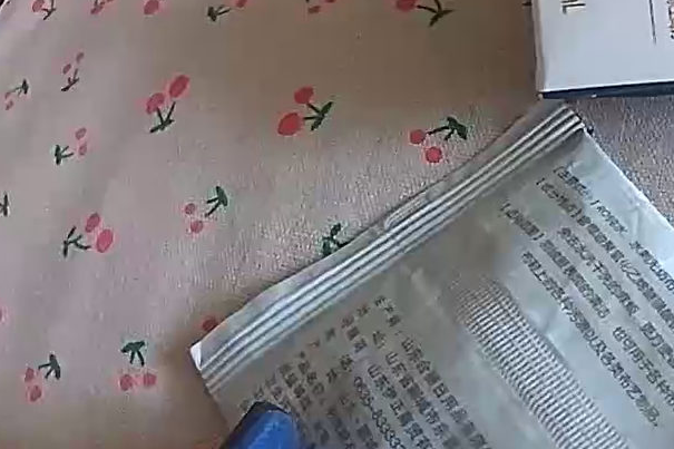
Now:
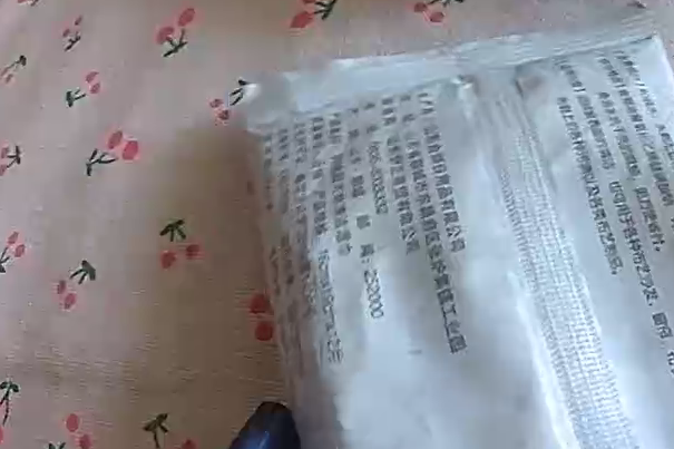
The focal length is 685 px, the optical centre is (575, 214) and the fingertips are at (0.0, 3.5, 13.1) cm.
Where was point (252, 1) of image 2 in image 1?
[245, 83]
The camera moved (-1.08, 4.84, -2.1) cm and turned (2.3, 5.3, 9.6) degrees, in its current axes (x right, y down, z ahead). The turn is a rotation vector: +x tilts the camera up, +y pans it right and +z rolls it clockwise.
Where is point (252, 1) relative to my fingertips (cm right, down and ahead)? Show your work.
Same point in image 1: (245, 83)
Lens distortion: too large to triangulate
Depth by eye ≈ 17.1 cm
Right of the camera ≈ -9.1 cm
Down from the camera ≈ -6.0 cm
Offset = (right, down, depth) − fingertips = (-9.1, -6.0, 17.1) − (0.0, 3.5, 13.1) = (-9.1, -9.5, 4.0) cm
Would the fingertips close on that exact spot? no
